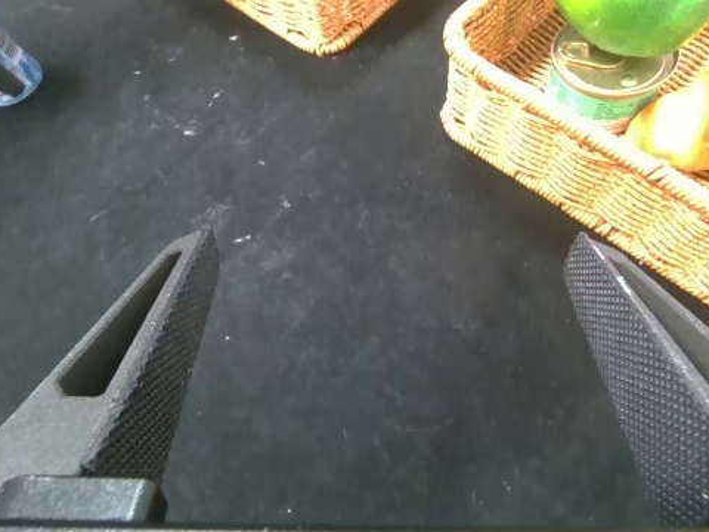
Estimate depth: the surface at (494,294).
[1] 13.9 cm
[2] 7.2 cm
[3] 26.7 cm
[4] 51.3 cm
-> 3
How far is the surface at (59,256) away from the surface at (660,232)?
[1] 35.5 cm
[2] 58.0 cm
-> 1
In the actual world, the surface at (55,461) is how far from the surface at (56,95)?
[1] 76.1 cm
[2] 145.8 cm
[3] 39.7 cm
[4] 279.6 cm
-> 3
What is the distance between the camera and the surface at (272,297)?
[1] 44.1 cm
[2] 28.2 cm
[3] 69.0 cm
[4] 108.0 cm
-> 2
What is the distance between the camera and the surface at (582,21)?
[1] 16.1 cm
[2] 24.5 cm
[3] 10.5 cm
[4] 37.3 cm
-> 2
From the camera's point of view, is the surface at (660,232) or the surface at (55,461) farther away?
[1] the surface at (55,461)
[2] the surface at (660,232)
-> 2
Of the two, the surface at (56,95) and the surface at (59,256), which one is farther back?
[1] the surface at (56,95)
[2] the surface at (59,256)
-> 1
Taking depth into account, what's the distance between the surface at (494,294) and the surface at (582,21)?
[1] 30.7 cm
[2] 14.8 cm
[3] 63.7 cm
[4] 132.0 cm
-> 2
